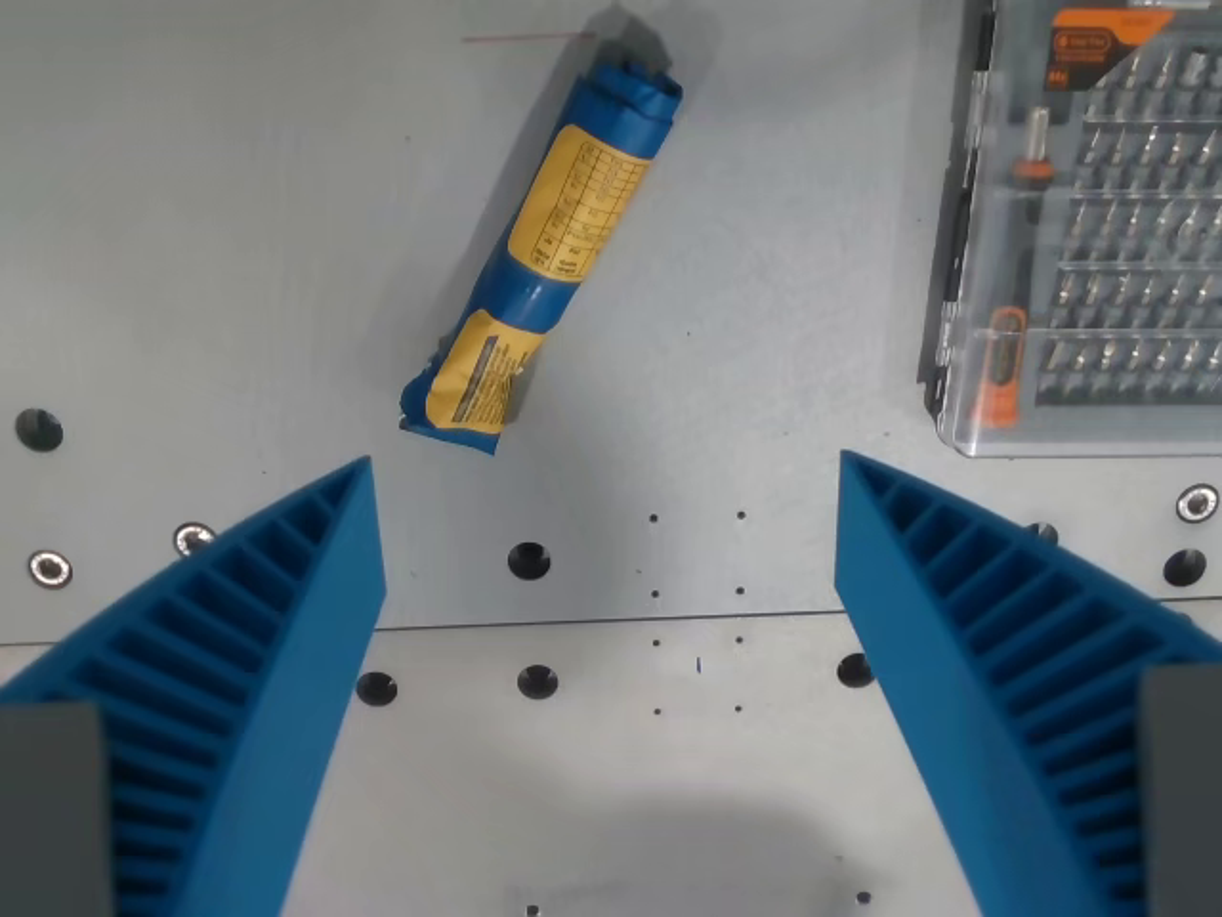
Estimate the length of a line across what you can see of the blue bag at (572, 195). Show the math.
Actual size: about 15.0 cm
Endpoints: (440, 437), (644, 64)
Apparent size = sqrt((644 - 440)^2 + (437 - 64)^2) = 425 px
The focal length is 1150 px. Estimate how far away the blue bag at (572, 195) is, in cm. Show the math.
Distance from the camera = focal length * actual size / apparent size = 1150 * 15.0 / 425 = 40.6 cm
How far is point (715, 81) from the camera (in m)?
0.403
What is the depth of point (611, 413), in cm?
45.8
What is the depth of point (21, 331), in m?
0.437
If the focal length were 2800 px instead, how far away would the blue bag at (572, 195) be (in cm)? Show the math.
Distance from the camera = focal length * actual size / apparent size = 2800 * 15.0 / 425 = 98.8 cm
